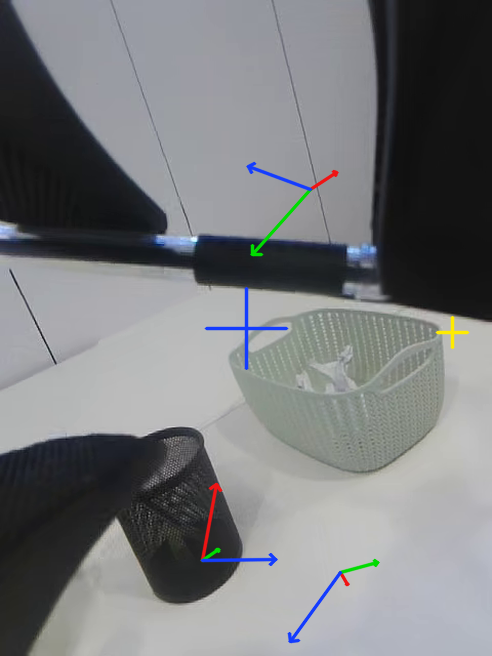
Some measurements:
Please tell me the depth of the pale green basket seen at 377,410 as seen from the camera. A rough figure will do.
41 cm
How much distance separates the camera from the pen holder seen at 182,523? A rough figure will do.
36 cm
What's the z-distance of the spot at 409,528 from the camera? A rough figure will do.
38 cm
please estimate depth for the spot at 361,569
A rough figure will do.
35 cm
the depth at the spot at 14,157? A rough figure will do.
7 cm
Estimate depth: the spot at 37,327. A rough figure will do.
101 cm
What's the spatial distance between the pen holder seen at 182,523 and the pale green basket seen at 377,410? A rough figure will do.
18 cm
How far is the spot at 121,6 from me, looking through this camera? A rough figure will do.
103 cm
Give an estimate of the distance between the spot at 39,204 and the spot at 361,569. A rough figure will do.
34 cm
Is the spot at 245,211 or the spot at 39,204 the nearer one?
The spot at 39,204
